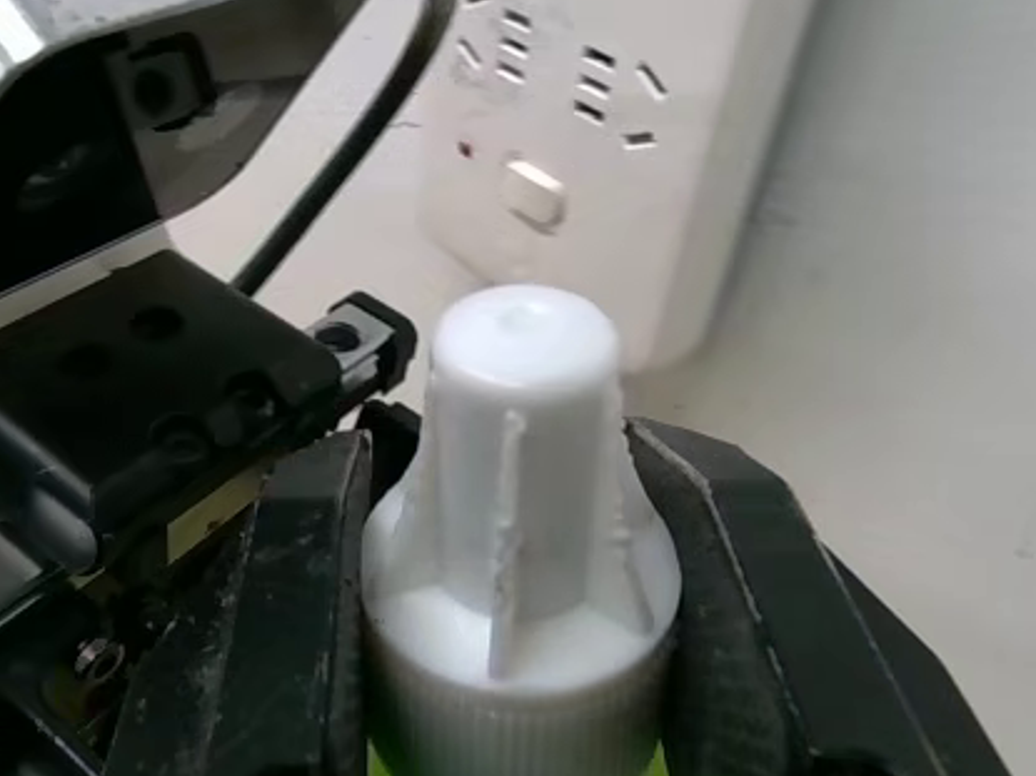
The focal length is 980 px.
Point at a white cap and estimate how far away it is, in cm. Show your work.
Position in the image: (522, 577)
Edges: (365, 560), (675, 560)
Size in the image = 675 - 365 = 310 px
Actual size ≈ 2.4 cm
Distance = focal length × actual size / size in the image = 980 × 2.4 / 310 = 7.6 cm
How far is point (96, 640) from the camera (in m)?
0.11
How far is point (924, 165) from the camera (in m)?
0.20
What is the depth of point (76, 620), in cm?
10.5
